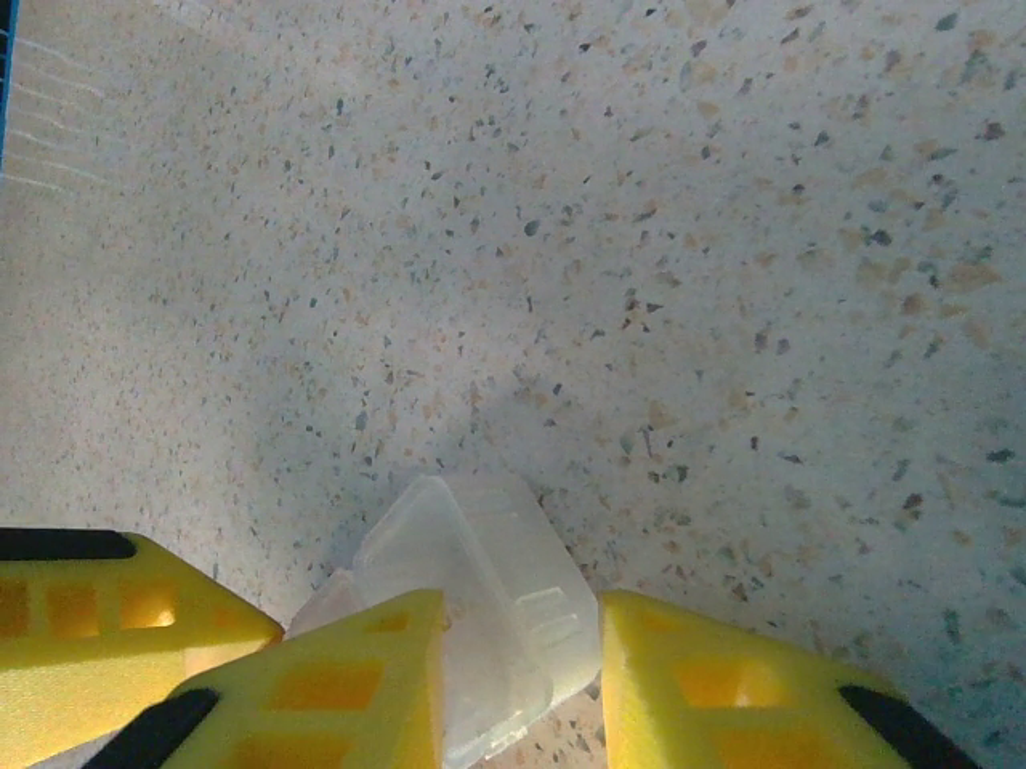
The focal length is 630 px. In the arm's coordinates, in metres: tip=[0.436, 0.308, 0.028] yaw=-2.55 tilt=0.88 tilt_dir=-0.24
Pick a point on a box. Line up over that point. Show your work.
Box: pixel (483, 555)
Where the gripper would land: (524, 623)
Offset right in the image ≈ -0.005 m
Offset up in the image ≈ 0.011 m
Image right, in the arm's axes = (cos(yaw), sin(yaw)) = (cos(-2.55), sin(-2.55)) = (-0.830, -0.558)
Image up, in the arm's axes = (-sin(yaw), cos(yaw)) = (0.558, -0.830)
Move = offset right × image right + offset up × image up = -0.005 × (-0.830, -0.558) + 0.011 × (0.558, -0.830) = (0.010, -0.006) m
Goal = tip + move = (0.436, 0.308) + (0.010, -0.006) = (0.446, 0.302) m
Distance to move = √(0.010² + (-0.006)²) = 0.012 m
Already lined up (within 0.02 m)? 0.012 < 0.02, so yes
